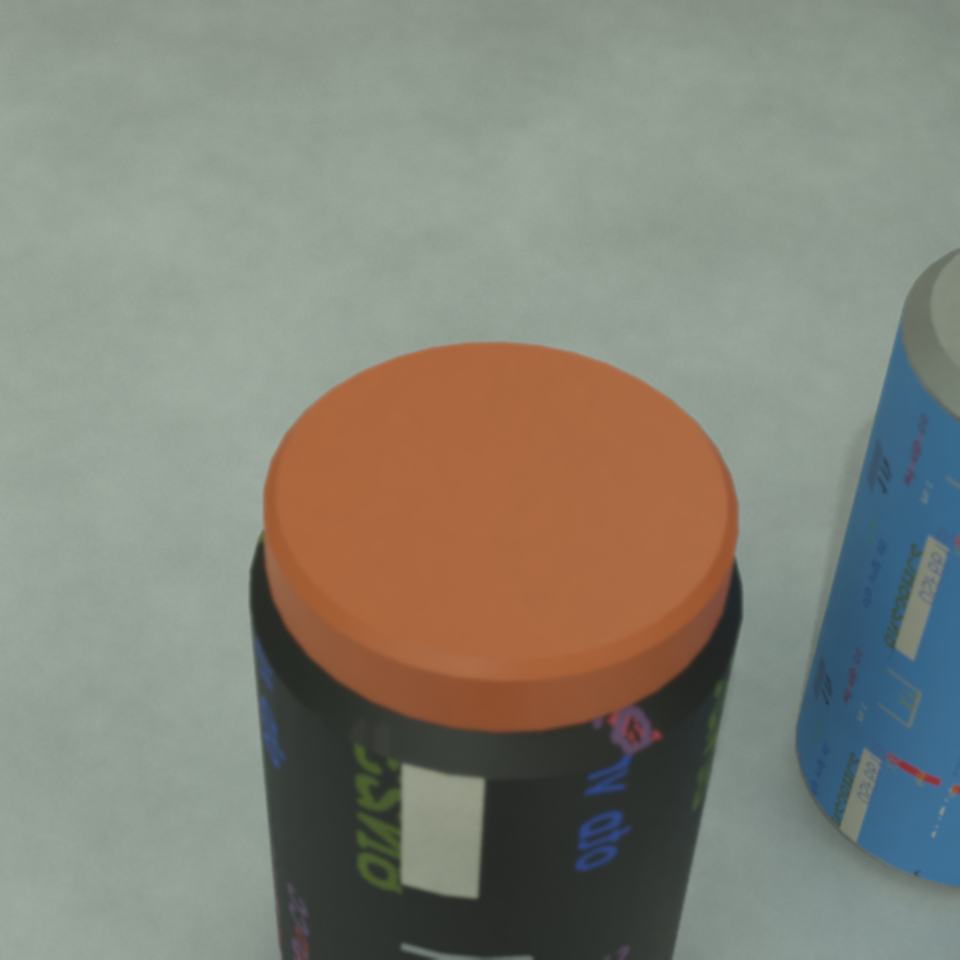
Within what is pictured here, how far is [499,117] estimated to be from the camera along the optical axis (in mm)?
558

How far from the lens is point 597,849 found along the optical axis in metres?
0.265

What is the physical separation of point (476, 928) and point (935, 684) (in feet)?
0.328

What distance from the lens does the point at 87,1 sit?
0.601 meters

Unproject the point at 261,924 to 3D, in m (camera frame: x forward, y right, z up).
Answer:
(0.347, -0.043, -0.087)

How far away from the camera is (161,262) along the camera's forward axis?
0.498 meters

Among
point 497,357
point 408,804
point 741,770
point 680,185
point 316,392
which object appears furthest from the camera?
point 680,185

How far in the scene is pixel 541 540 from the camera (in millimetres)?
252

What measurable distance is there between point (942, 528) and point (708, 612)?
67 mm

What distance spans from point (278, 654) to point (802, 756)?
0.500 ft

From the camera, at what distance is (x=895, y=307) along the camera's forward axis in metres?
0.495

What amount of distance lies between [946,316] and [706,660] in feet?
0.260

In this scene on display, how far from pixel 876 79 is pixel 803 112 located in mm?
35

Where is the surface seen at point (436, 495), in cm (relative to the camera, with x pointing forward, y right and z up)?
(25.8, -0.6, -0.2)

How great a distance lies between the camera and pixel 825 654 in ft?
1.155

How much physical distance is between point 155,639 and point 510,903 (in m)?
0.154

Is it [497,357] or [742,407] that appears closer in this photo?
[497,357]

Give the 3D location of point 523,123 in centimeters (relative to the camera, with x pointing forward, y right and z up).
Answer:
(55.6, 1.4, 11.2)

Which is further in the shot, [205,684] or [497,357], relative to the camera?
[205,684]

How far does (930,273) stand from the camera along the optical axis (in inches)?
12.13

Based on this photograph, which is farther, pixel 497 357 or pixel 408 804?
pixel 497 357

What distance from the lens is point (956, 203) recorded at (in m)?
0.532

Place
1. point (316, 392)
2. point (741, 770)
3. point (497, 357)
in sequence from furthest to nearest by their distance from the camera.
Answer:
point (316, 392) → point (741, 770) → point (497, 357)
